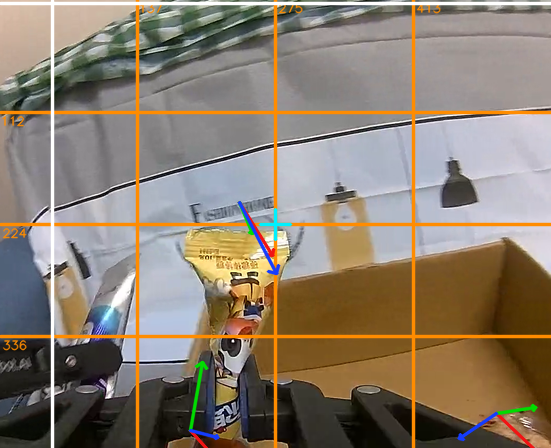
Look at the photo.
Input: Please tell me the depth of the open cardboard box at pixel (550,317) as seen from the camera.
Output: Depth: 0.255 meters.
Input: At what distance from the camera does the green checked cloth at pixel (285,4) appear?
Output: The green checked cloth at pixel (285,4) sits about 0.514 meters away.
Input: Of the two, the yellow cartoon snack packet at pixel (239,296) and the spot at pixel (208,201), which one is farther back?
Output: Probably the spot at pixel (208,201).
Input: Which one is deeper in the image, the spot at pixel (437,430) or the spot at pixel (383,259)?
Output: The spot at pixel (383,259) is further away.
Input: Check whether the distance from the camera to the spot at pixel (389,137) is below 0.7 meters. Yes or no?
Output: Yes
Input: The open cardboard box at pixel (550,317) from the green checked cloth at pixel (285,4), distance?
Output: Straight line: 0.506 meters.
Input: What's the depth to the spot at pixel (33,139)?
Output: It's about 0.549 meters away.
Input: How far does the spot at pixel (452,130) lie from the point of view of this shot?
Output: It's roughly 0.518 meters from the lens.
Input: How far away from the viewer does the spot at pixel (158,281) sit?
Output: The depth is 0.575 meters.
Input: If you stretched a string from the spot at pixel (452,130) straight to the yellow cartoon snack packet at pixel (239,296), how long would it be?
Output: ~0.499 meters
